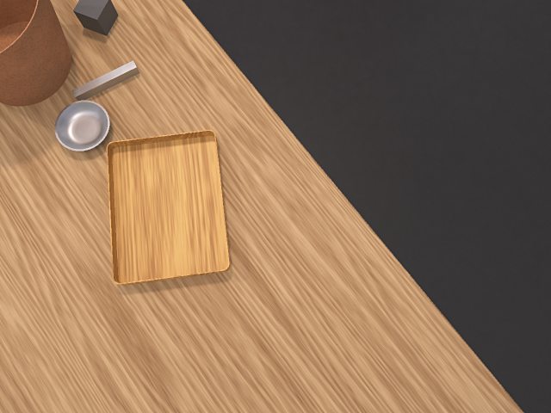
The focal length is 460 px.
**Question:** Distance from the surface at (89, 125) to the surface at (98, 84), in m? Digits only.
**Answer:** 0.07

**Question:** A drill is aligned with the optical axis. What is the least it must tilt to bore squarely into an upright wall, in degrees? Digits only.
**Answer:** 76

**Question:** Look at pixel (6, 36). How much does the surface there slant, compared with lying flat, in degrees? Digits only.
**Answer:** 0

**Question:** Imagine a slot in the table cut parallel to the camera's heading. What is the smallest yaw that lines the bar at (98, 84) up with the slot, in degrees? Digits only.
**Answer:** 60

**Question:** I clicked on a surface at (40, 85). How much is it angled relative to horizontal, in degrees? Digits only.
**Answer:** 79

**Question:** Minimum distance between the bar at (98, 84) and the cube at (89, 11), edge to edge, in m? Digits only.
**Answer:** 0.08

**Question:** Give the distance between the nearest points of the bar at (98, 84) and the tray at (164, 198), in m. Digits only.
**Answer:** 0.10

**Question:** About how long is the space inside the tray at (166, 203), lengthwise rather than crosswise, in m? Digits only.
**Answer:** 0.22

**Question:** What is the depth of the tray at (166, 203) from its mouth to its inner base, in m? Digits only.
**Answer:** 0.02

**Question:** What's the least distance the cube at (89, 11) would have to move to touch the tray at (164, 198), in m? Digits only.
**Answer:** 0.21

